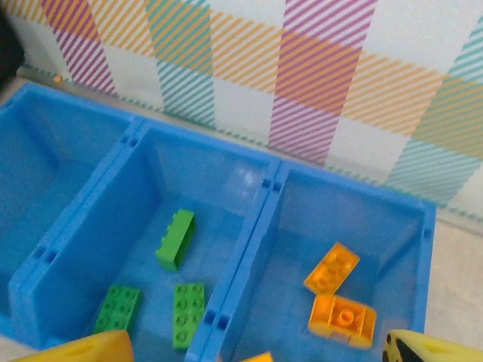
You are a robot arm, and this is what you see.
To push the orange lego at (x=329, y=275) off the farther of the photo's left and right edges, which side of it do I poke, right or left?
=> Right.
Trading the positions of the green brick at (x=122, y=304) and the orange lego at (x=329, y=275), which of them, the orange lego at (x=329, y=275) or the green brick at (x=122, y=304), moves to the left?
=> The orange lego.
Suppose you trimmed away the left half of the picture. Would most of the green brick at (x=122, y=304) remain?
=> No.
